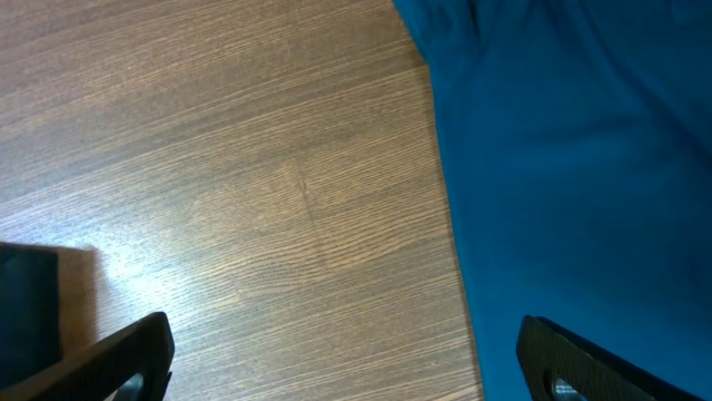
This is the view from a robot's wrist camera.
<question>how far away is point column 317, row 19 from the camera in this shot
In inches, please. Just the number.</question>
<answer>12</answer>
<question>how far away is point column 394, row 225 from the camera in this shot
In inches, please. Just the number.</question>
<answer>12</answer>
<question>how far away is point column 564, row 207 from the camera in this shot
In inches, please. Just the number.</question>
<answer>12</answer>
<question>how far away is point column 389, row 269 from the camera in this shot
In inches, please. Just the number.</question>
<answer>12</answer>
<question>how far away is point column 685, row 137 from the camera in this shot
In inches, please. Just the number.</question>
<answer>12</answer>
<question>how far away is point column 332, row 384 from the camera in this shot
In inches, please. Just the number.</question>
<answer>11</answer>
